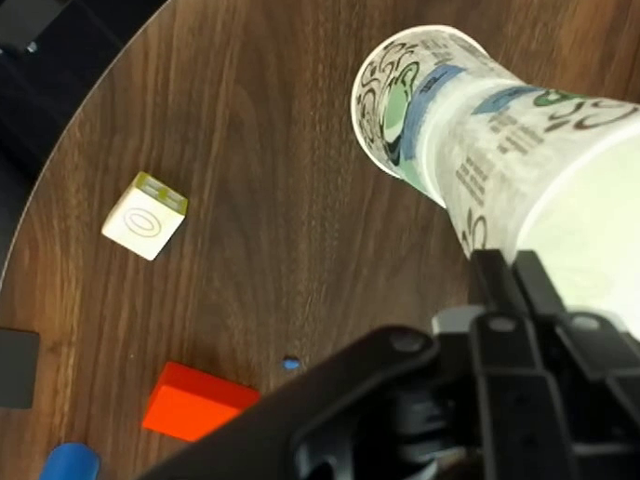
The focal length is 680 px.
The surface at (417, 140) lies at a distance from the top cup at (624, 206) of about 4 inches.
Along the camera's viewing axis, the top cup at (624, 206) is 8 inches out.
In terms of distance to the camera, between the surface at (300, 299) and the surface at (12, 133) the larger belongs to the surface at (12, 133).
